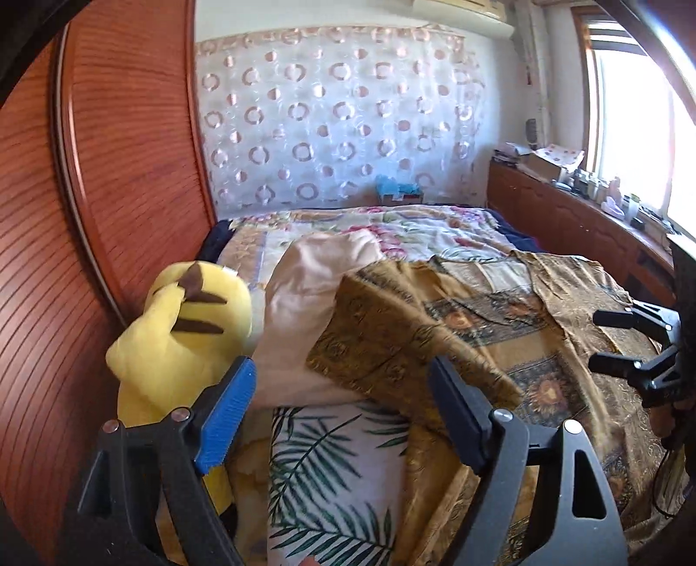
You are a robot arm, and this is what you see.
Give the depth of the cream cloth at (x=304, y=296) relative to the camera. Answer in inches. The depth of the cream cloth at (x=304, y=296) is 12.5in.
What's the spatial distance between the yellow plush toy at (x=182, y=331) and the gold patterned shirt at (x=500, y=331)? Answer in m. From the yellow plush toy at (x=182, y=331) to the gold patterned shirt at (x=500, y=331) it is 0.451m.
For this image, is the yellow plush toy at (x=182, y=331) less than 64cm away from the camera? Yes.
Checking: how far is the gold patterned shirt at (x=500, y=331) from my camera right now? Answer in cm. The estimated depth of the gold patterned shirt at (x=500, y=331) from the camera is 27.7cm.
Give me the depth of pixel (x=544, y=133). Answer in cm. Relative to the camera, pixel (x=544, y=133) sits at a depth of 132.3cm.
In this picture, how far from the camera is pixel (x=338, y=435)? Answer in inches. Pixel (x=338, y=435) lies at roughly 7.8in from the camera.
